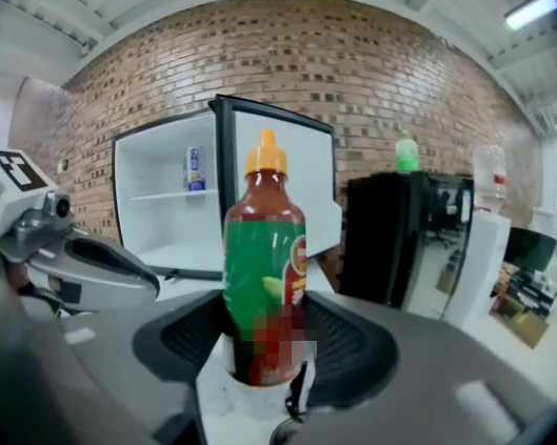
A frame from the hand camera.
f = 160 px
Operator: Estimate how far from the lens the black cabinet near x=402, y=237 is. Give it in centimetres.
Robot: 42.1 centimetres
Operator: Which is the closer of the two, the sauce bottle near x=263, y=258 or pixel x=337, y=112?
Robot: the sauce bottle near x=263, y=258
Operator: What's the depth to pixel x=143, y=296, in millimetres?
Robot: 93 millimetres
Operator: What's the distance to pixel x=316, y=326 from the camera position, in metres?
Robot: 0.081 metres
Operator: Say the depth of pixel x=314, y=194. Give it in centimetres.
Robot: 48.5 centimetres
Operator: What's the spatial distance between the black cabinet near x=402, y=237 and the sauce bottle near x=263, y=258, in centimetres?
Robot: 51.3 centimetres
